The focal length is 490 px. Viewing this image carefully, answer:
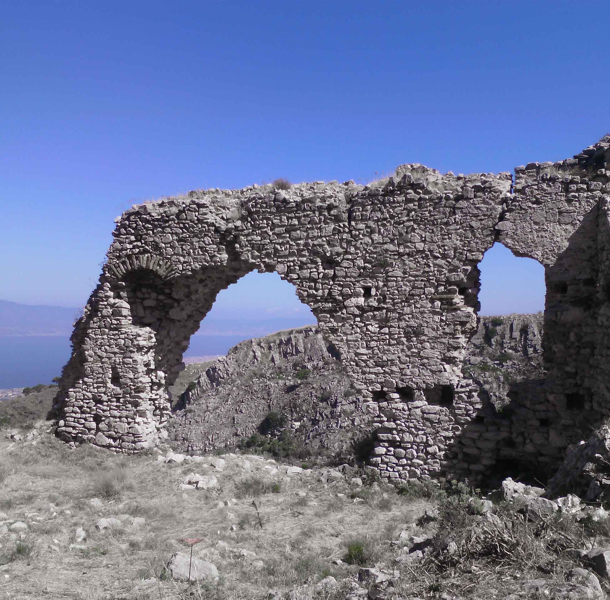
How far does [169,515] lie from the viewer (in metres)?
6.84

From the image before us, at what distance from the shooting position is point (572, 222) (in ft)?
24.4

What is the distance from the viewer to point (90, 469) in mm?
8992

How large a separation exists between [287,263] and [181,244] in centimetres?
222

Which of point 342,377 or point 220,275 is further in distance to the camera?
point 342,377

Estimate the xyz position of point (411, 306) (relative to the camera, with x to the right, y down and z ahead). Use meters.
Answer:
(1.80, 0.11, 8.22)

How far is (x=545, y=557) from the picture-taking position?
351 centimetres

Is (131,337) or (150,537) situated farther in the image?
(131,337)

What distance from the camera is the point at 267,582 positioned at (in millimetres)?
4652

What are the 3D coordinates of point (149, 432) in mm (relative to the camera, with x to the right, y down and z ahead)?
(-3195, 2726, 10000)

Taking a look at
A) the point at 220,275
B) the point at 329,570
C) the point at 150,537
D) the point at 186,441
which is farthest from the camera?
the point at 186,441

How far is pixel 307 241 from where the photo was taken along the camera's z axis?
8.73 metres

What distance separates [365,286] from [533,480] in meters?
4.01

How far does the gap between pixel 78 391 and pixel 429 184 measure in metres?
8.00

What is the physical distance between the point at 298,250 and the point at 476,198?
312cm

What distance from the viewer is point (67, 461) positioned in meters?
9.38

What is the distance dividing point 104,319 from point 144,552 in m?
5.58

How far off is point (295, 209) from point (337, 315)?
207 cm

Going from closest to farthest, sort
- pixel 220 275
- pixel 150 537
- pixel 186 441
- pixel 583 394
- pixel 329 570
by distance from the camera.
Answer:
pixel 329 570, pixel 150 537, pixel 583 394, pixel 220 275, pixel 186 441

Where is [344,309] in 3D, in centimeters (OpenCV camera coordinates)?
(69, 16, 855)

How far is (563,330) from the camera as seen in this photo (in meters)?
7.59

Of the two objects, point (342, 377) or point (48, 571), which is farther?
point (342, 377)

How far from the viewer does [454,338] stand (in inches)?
316
